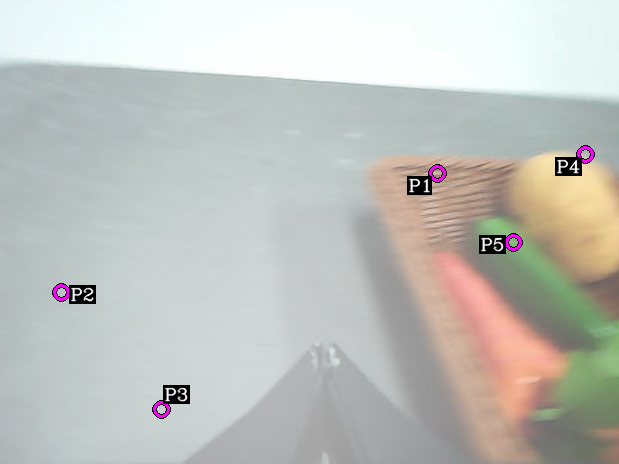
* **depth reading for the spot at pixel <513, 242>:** 341 millimeters
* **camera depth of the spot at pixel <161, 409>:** 255 millimeters
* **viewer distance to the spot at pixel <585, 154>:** 608 millimeters
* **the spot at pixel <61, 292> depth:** 319 millimeters
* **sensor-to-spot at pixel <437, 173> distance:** 386 millimeters
